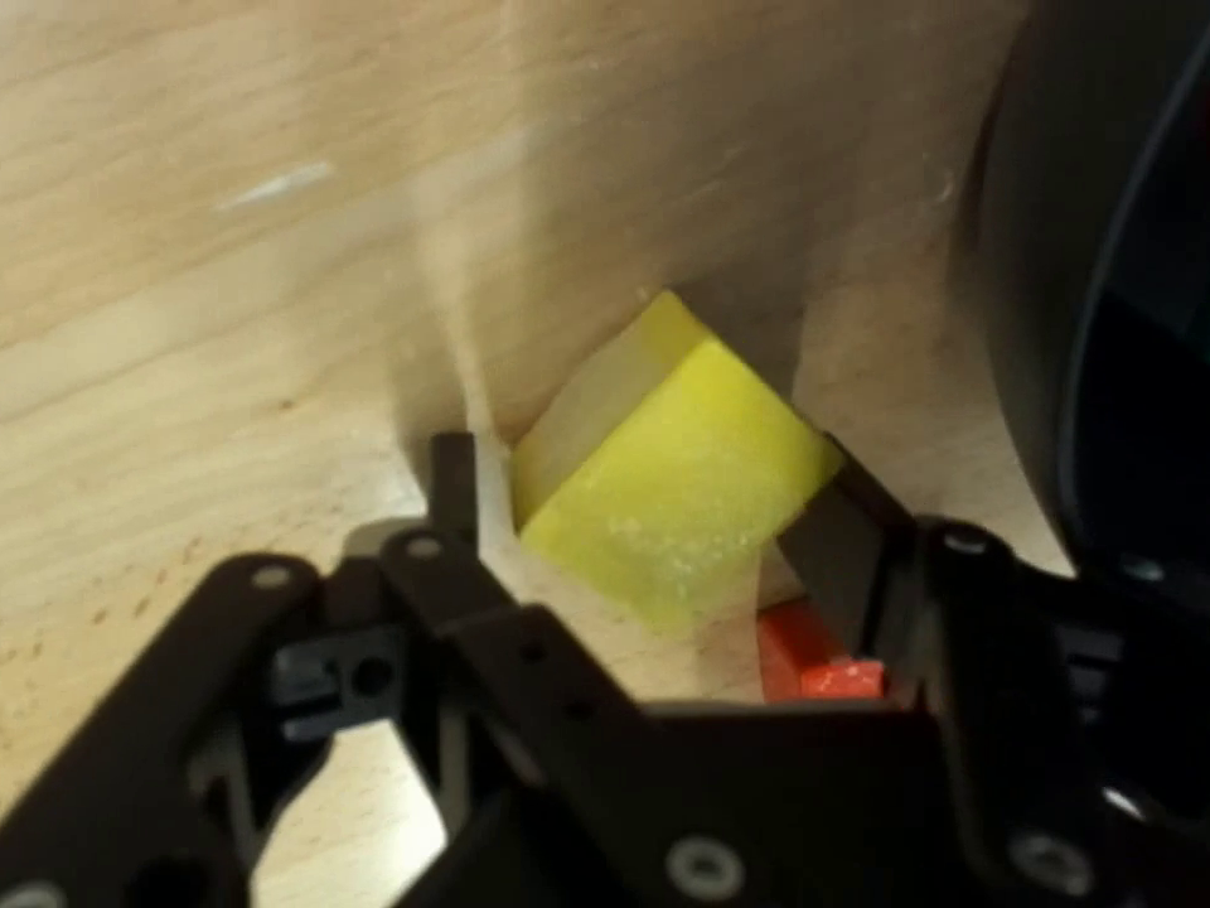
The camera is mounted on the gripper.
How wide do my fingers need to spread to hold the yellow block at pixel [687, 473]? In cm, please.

4 cm.

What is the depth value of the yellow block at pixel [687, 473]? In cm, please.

13 cm.

